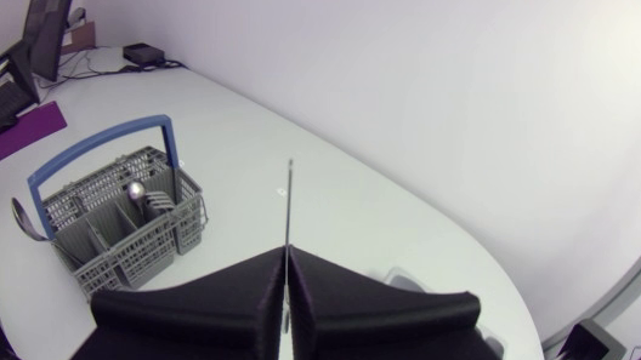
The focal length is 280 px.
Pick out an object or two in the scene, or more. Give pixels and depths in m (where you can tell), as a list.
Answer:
- basket (125, 223): 0.304 m
- knife (287, 206)

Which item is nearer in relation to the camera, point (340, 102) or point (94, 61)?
point (340, 102)

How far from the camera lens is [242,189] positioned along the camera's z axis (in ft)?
1.80

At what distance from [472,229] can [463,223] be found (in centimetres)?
3.5

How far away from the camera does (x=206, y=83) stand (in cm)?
91.3

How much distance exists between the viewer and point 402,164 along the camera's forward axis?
71.3 cm

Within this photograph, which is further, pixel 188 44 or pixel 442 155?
pixel 188 44

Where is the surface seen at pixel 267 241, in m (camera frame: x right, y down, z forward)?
(-0.091, 0.109, 0.469)

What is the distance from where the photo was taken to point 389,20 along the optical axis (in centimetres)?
55.8

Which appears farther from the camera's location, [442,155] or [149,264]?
[442,155]

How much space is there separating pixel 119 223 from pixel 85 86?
81.4 centimetres

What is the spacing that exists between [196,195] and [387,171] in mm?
534

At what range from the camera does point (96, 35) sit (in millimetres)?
1434

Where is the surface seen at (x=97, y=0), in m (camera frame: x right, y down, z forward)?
(-1.645, -1.403, 1.234)

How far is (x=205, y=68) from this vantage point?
938mm

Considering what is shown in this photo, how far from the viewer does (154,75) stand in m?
0.87

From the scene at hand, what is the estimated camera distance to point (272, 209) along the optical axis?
1.752 ft

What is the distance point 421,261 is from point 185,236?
1.485 ft
